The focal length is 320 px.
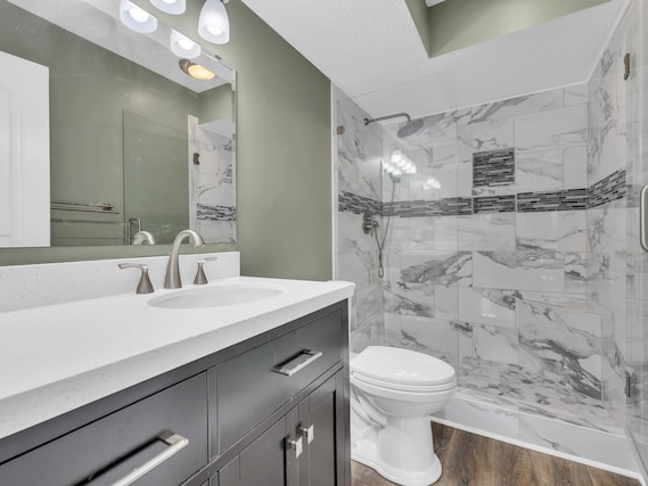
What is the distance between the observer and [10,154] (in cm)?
79

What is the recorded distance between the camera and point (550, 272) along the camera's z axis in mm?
2428

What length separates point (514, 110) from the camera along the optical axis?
255 centimetres

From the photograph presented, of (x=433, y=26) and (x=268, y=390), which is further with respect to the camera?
(x=433, y=26)

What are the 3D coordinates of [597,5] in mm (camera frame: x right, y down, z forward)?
(1276, -1113, 1547)

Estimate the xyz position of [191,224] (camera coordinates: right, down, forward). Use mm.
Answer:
(-531, -73, 1275)

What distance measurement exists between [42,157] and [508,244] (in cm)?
280

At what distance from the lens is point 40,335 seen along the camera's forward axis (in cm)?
57

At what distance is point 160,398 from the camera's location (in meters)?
0.52

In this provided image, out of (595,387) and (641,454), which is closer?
(641,454)

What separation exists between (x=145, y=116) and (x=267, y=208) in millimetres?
674

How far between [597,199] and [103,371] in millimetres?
2731

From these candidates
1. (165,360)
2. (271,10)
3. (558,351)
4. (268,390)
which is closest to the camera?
(165,360)

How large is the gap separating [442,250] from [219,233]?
6.55ft

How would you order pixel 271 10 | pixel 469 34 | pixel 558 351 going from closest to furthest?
pixel 271 10
pixel 469 34
pixel 558 351

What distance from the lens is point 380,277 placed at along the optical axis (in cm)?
285

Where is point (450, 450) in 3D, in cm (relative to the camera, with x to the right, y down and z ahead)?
(69, 113, 178)

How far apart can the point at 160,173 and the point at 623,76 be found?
222 centimetres

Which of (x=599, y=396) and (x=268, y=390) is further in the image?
(x=599, y=396)

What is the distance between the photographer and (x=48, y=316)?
0.71 m

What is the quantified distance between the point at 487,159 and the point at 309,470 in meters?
2.56

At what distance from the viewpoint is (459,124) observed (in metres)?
2.70

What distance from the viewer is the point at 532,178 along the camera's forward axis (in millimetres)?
2500
